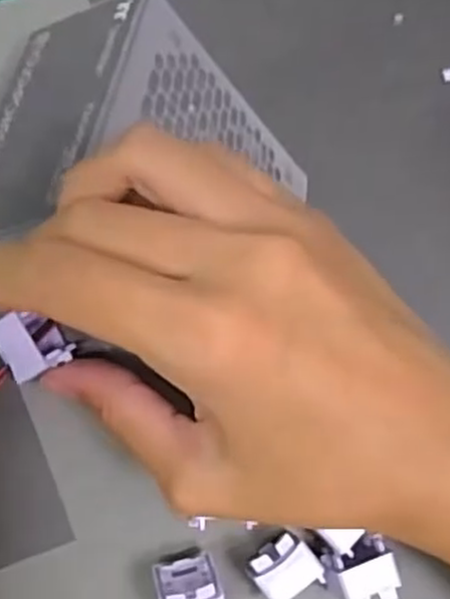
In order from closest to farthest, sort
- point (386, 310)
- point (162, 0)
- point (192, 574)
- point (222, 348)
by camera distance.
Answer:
point (222, 348) < point (386, 310) < point (192, 574) < point (162, 0)

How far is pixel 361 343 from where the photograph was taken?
18.2 cm

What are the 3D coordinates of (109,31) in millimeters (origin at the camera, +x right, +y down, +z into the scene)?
(-37, -85, 249)

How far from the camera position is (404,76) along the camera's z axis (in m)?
0.268

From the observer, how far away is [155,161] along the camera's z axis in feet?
0.636

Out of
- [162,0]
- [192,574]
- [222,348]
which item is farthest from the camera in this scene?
[162,0]

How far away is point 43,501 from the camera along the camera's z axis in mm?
232

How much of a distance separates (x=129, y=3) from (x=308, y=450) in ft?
0.517

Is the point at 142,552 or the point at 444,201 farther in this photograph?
the point at 444,201

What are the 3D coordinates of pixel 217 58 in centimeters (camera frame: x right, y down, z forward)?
(-0.3, -7.9, 25.7)

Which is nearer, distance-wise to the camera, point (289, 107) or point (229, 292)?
point (229, 292)

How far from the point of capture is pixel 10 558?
0.229 metres

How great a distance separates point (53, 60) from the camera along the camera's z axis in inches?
9.64

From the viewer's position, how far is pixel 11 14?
0.792 feet

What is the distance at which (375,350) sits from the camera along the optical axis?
185mm

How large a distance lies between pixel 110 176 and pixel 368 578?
14.3 cm

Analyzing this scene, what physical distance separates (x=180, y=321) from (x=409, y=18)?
16.1 centimetres

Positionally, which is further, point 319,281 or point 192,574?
point 192,574

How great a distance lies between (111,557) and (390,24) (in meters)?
0.202

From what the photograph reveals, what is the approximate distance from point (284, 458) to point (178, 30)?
0.486 feet

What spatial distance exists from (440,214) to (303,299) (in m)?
0.112

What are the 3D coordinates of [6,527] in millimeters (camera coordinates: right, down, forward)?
(-70, 73, 230)

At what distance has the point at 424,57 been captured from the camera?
26.9 centimetres
